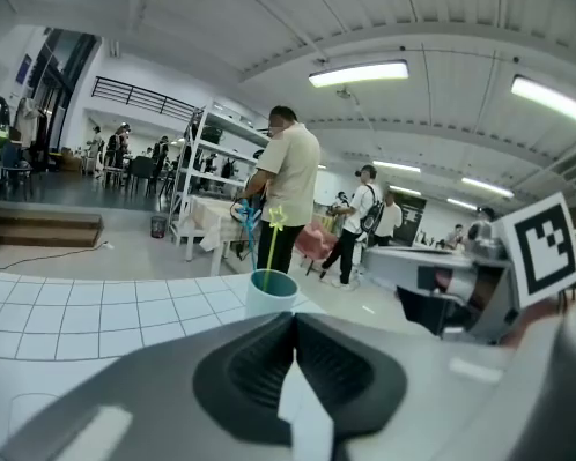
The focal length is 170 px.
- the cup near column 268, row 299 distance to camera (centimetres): 23
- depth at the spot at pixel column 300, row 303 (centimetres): 44
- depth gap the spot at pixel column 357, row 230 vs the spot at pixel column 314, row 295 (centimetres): 32
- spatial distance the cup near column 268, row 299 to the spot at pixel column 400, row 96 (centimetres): 306
